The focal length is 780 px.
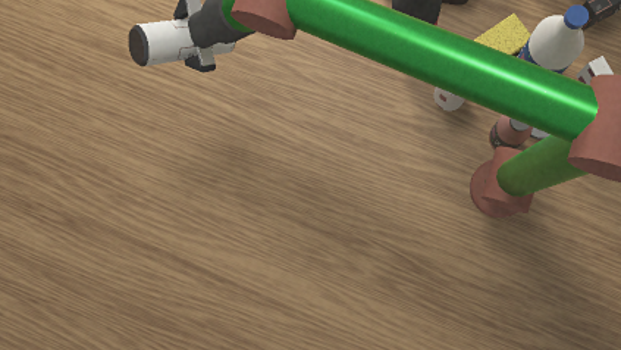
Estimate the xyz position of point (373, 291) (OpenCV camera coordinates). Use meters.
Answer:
(0.105, 0.192, 1.313)

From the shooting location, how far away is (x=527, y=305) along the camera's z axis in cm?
128.8

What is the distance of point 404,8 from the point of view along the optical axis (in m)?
1.15

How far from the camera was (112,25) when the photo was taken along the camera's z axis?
1.41m

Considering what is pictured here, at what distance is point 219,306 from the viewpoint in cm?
133.3

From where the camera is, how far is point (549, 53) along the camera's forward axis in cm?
113.0

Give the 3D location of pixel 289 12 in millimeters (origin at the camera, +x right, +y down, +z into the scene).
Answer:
(-21, -167, 793)

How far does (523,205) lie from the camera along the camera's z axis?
1138mm

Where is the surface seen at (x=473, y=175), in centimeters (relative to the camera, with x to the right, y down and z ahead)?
(27.0, 0.1, 129.0)

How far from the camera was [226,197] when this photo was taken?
1353mm

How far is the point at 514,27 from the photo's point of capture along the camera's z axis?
1306 millimetres

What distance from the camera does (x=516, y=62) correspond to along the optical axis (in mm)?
716
